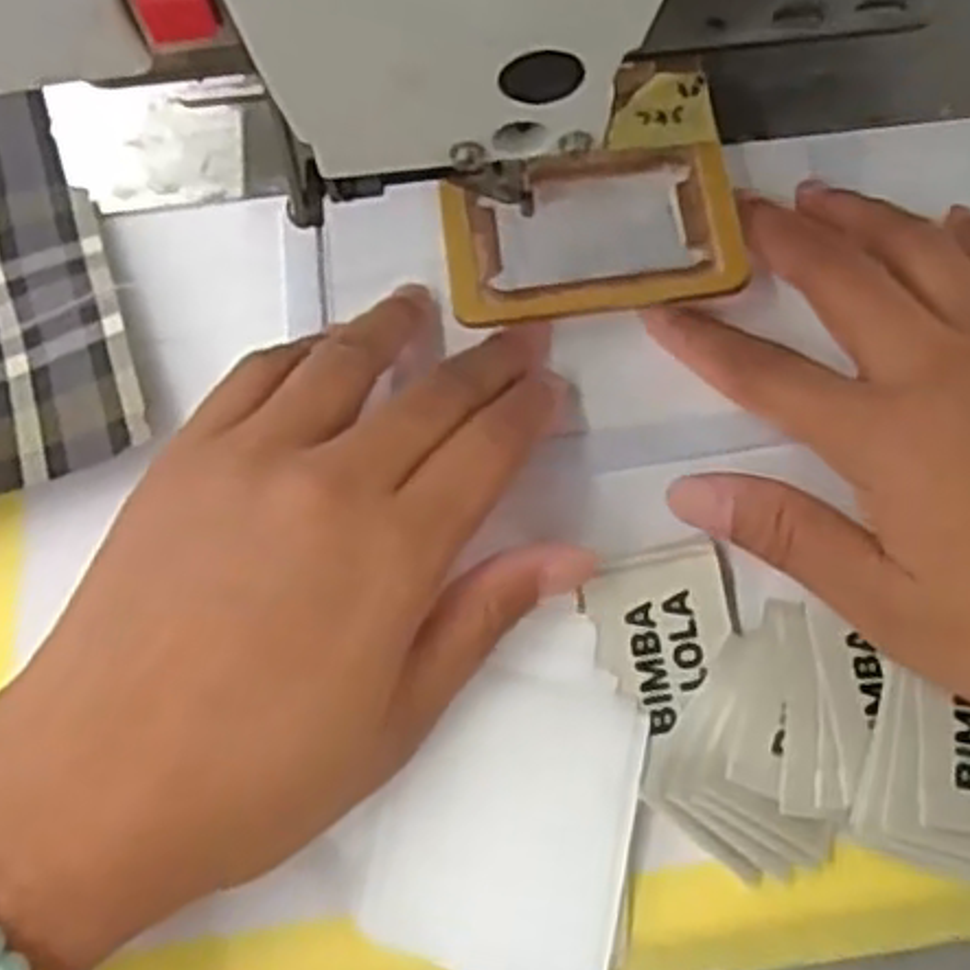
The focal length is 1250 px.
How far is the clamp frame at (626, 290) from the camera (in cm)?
34.7
